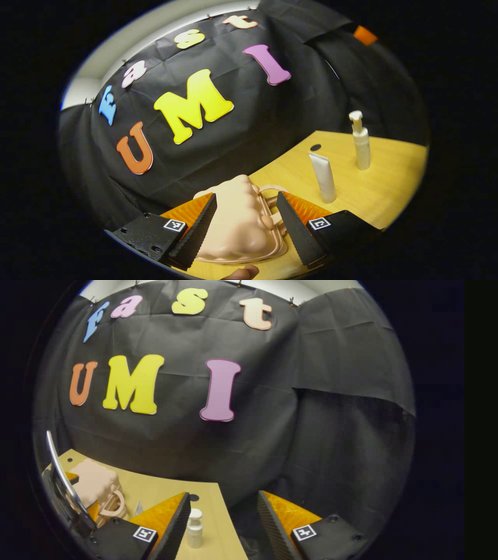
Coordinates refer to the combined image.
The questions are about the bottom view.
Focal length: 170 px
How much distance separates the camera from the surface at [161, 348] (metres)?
0.653
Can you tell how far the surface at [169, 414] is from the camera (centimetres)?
71.0
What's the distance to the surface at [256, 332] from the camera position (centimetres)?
79.4
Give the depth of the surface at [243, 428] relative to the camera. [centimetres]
84.5
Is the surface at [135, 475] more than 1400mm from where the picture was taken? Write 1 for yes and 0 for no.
0
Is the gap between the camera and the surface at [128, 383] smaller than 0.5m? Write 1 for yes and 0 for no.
0
